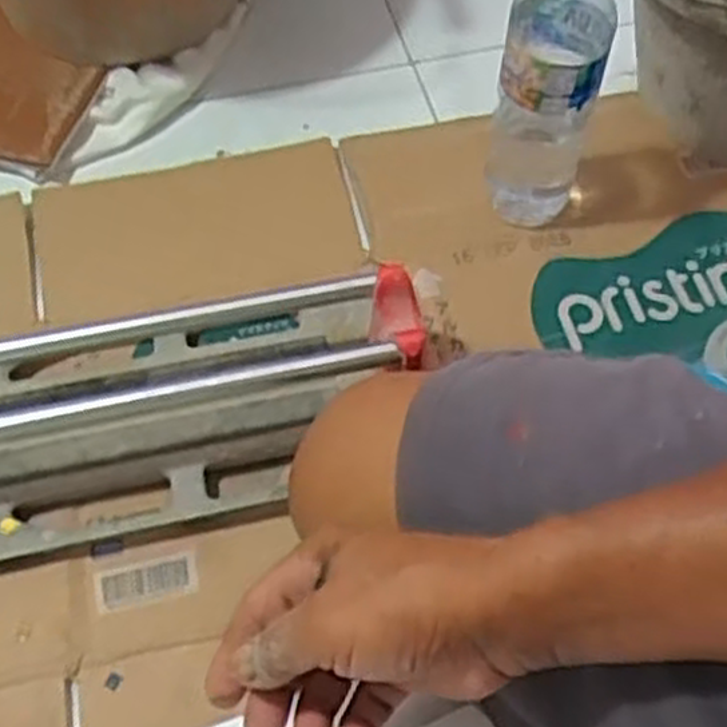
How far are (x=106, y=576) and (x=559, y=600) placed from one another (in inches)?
12.31

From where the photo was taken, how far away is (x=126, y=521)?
1.989ft

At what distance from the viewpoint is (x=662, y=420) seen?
0.440 m

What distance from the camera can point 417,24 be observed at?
85.5 centimetres

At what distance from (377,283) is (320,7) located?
1.227 feet

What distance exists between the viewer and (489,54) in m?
0.831

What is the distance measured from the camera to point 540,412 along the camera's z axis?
462mm

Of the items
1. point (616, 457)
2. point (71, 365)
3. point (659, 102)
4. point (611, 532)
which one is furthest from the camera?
point (659, 102)

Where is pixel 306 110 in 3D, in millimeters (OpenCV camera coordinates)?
(-46, -209, 824)

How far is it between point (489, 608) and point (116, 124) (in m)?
0.544

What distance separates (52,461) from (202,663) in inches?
5.91

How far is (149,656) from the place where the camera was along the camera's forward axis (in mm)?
573

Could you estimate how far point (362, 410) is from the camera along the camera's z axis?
51.9cm

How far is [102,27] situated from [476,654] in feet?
1.927

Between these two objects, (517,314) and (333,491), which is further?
(517,314)

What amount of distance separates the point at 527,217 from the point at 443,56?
201mm

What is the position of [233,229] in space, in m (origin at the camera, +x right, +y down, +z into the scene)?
(-0.095, -0.099, 0.743)

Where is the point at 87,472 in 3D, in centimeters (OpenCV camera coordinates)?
(-16.3, 6.4, 61.5)

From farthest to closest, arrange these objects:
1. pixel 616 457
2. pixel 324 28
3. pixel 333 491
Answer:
pixel 324 28 → pixel 333 491 → pixel 616 457

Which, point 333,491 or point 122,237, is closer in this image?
point 333,491

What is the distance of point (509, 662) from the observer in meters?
0.395

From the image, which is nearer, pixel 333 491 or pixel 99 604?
pixel 333 491

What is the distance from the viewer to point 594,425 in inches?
17.65
